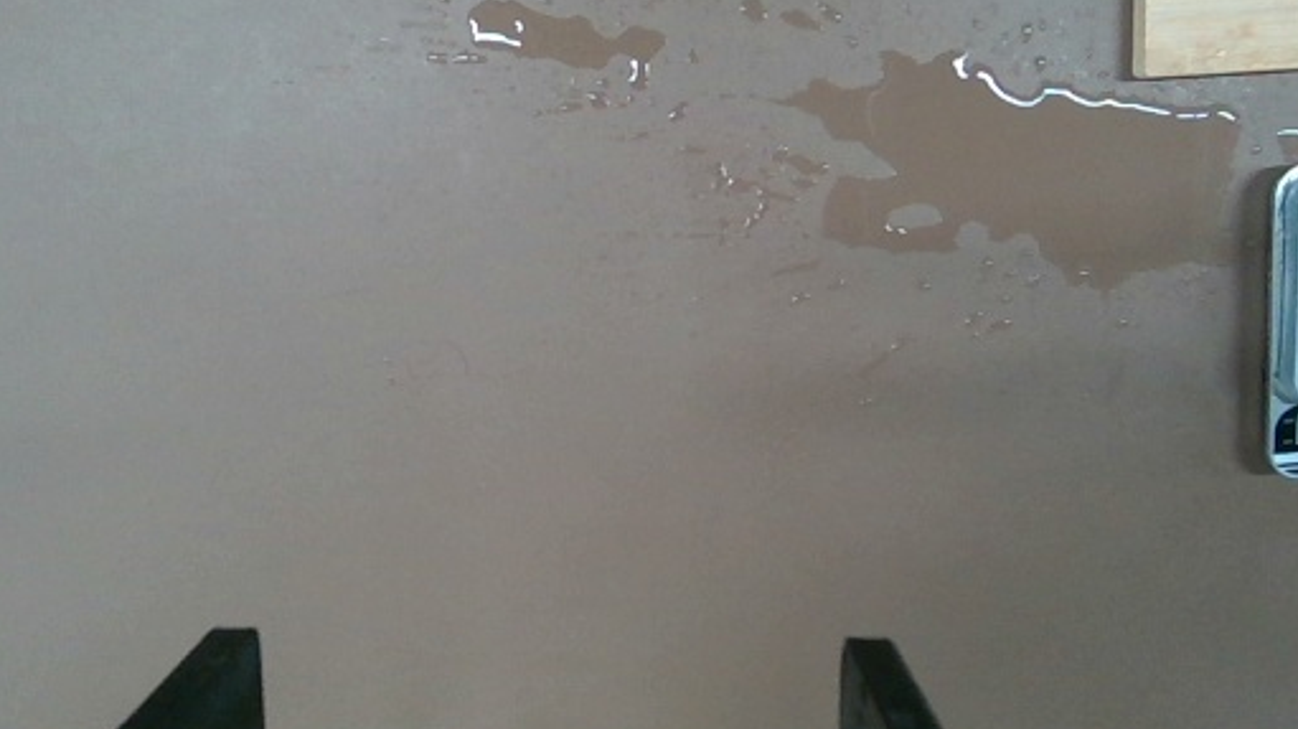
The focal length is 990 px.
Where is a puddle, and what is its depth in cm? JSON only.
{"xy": [514, 29], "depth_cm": 60.9}
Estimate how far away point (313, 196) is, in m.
0.63
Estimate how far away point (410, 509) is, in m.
0.67
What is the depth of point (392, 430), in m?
0.66
